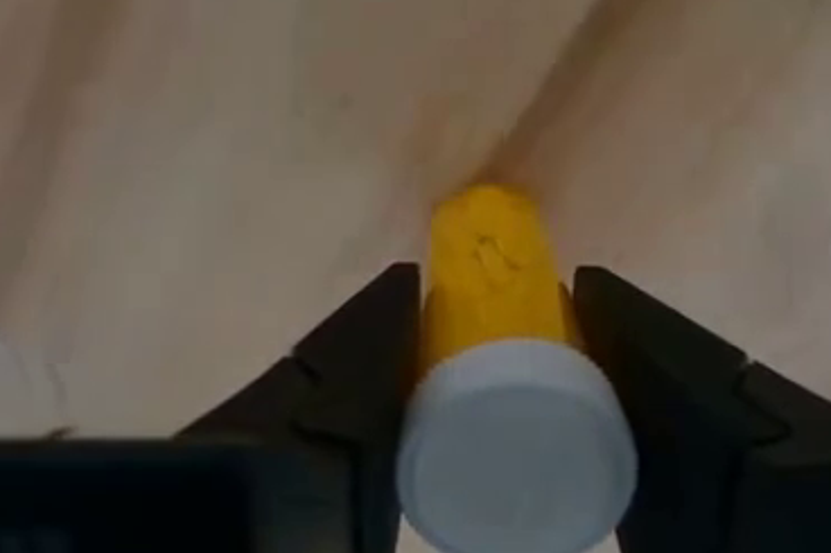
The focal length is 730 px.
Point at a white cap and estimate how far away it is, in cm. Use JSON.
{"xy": [518, 452], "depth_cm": 7.5}
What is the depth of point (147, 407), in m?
0.16
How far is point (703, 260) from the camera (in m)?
0.15
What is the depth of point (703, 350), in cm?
7.7
